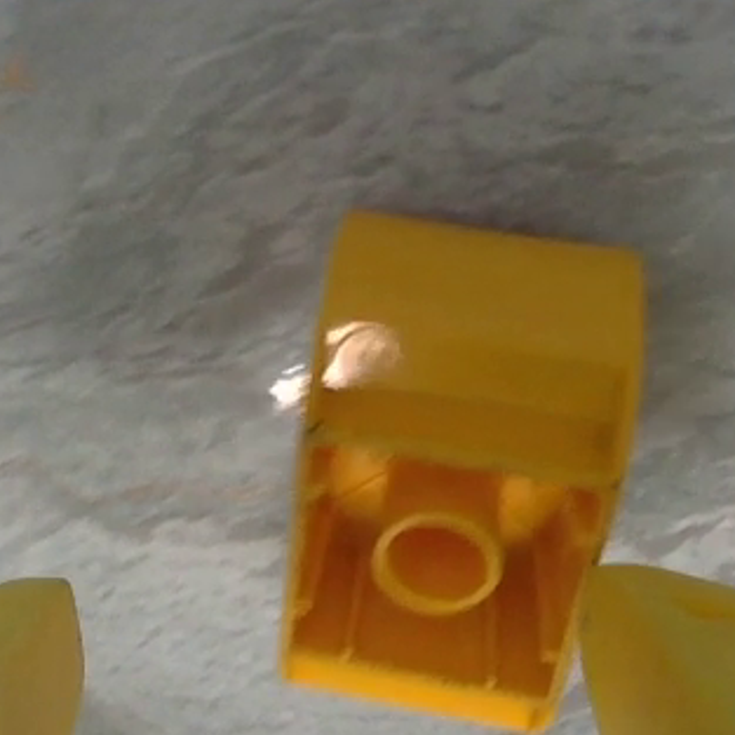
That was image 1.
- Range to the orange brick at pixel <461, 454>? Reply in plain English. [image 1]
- 8.9 cm.
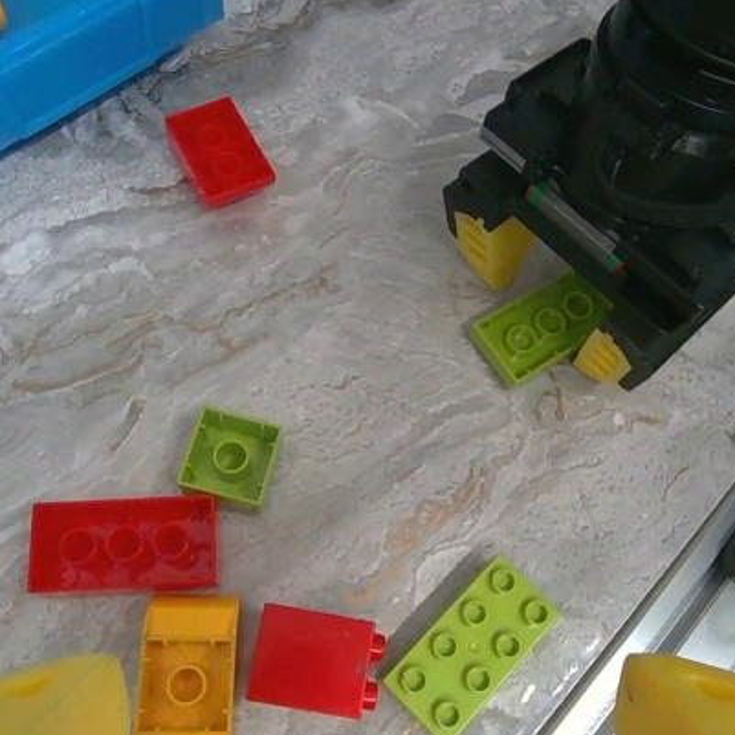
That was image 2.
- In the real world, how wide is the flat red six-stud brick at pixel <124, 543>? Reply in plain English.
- Probably around 3.2 cm.
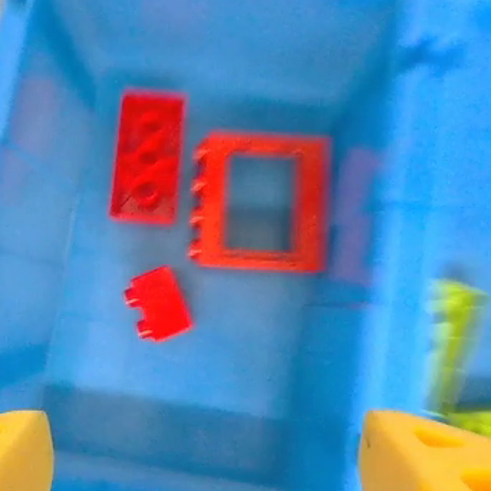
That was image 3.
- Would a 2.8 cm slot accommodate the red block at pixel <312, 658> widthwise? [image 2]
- no
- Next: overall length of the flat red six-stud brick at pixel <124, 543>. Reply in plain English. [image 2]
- Roughly 6.5 cm.
